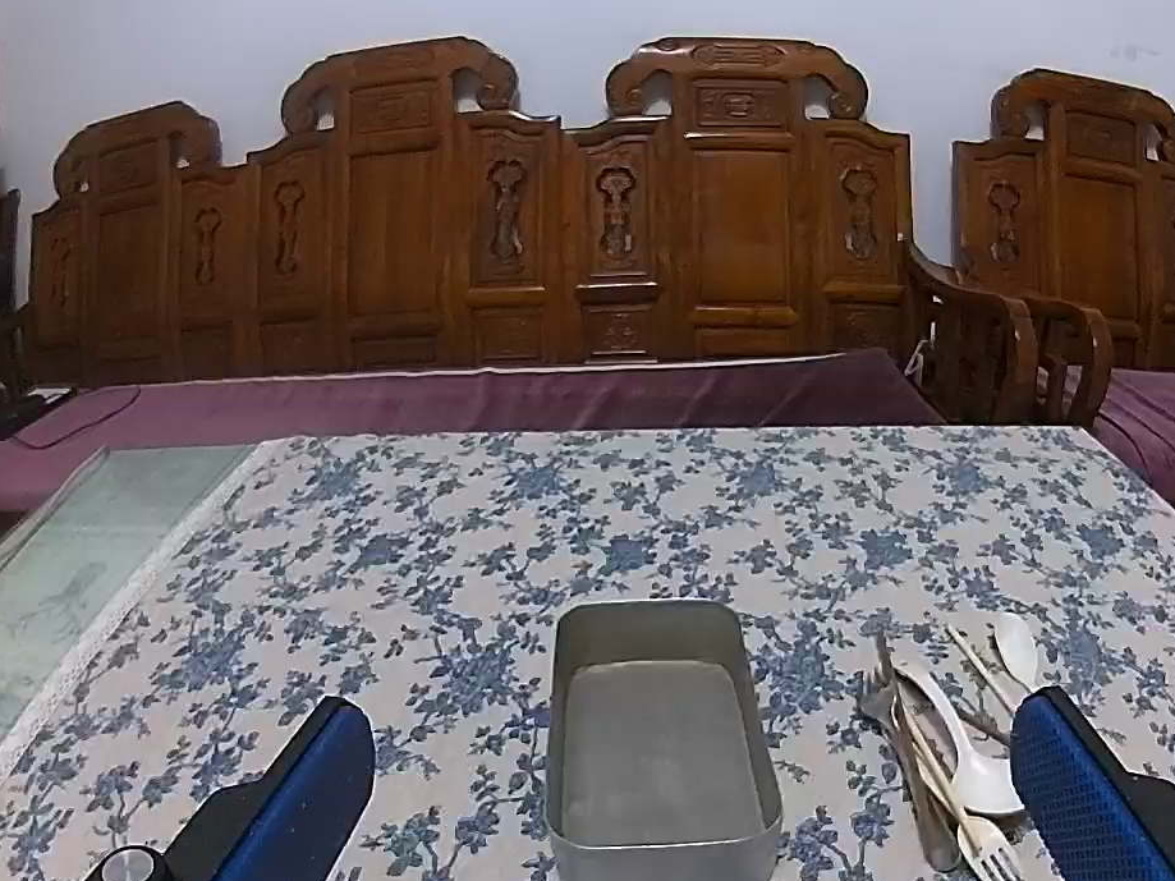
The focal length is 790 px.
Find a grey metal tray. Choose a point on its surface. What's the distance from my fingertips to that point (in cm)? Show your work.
Where the fingertips would meet: at (690, 684), depth: about 13.1 cm
Grey metal tray: at (661, 789), depth: about 45.1 cm
Forward = object depth - fingertip depth = 45.1 - 13.1 = 32.0 cm
Right of the fingertips: about -1.8 cm
Down from the fingertips: about 15.3 cm
Straight-line distance = sqrt(forward^2 + right^2 + down^2) = sqrt(32.0^2 + (-1.8)^2 + 15.3^2) = 35.5 cm
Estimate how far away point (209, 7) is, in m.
1.294
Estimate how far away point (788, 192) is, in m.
1.492
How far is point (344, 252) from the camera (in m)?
1.476
